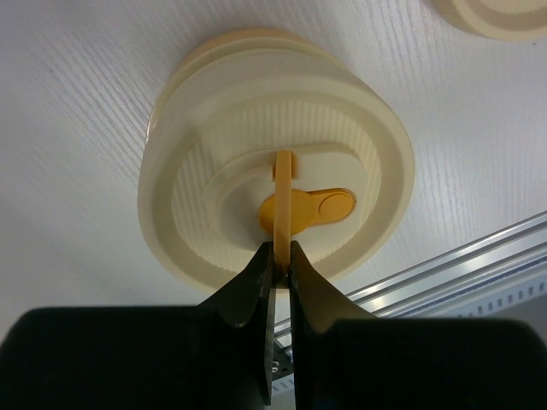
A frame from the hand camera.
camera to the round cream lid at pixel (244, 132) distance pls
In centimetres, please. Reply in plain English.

Relative to the camera, the round cream lid at pixel (244, 132) sits at a depth of 12.0 cm.

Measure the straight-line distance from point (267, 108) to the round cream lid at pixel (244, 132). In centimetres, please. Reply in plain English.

A straight line from point (267, 108) to the round cream lid at pixel (244, 132) would be 1.2 cm long.

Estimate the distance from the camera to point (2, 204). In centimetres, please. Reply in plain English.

Point (2, 204) lies at roughly 20.6 cm from the camera.

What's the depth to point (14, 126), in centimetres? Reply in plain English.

From the look of it, point (14, 126) is 18.0 cm from the camera.

